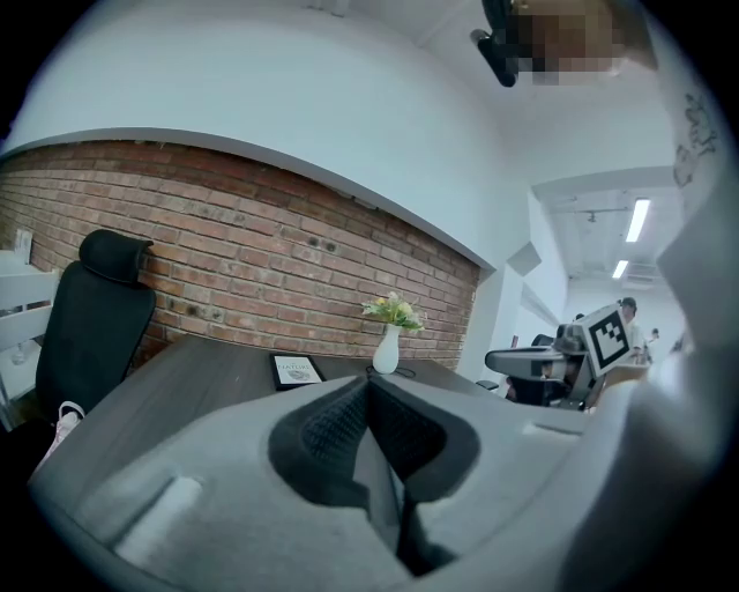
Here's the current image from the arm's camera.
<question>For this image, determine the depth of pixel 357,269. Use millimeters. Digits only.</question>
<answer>740</answer>
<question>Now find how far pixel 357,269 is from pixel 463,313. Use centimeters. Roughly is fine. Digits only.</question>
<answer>84</answer>
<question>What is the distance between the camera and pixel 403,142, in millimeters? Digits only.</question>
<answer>613</answer>
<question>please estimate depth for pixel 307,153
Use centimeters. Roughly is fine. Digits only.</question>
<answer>47</answer>
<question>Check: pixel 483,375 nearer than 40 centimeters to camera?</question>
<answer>no</answer>
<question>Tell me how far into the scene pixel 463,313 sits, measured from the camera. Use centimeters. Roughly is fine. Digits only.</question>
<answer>112</answer>
